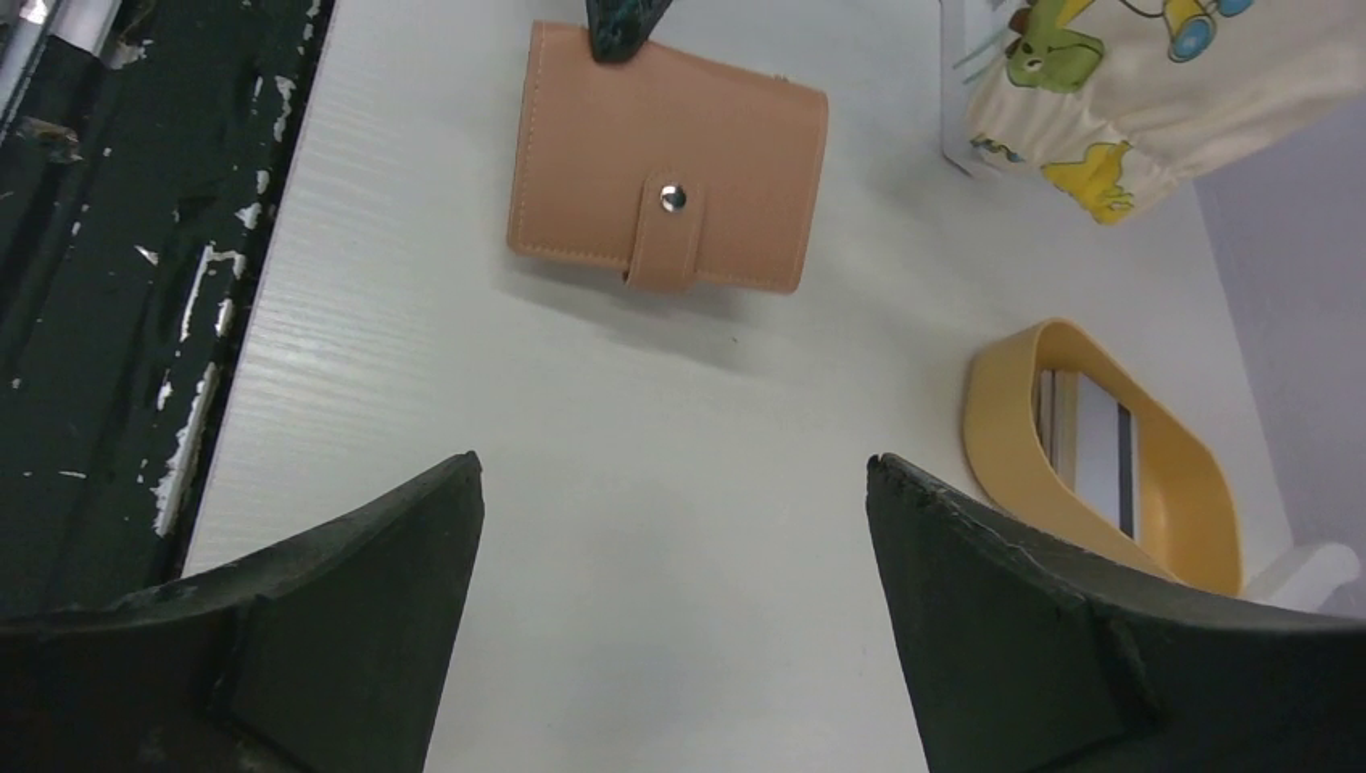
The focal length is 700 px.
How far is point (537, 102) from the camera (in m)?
0.222
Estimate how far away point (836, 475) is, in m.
0.303
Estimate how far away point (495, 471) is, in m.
0.226
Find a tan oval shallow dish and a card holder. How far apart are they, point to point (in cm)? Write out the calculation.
Tan oval shallow dish: pixel (1188, 551), depth ≈ 40.5 cm
Card holder: pixel (670, 140), depth ≈ 23.2 cm
Gap in the image plane ≈ 35.0 cm
Depth gap = 40.5 - 23.2 = 17.3 cm
Distance = √(gap in the image plane² + depth gap²) = √(35.0² + 17.3²) = 39.0 cm
